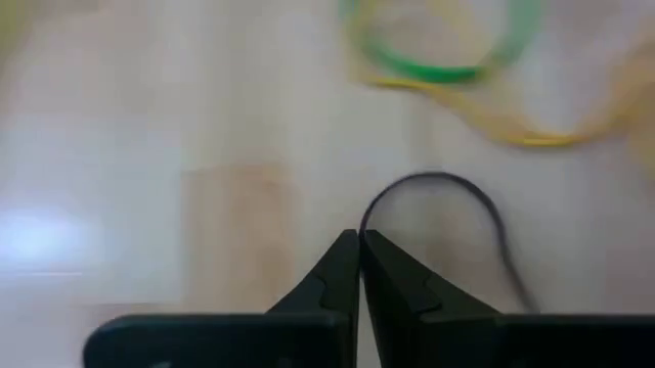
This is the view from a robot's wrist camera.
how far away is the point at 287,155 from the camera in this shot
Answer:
About 12 centimetres.
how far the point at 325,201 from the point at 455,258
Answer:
About 4 centimetres.
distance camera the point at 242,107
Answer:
About 12 centimetres.
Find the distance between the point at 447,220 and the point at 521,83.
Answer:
About 5 centimetres.
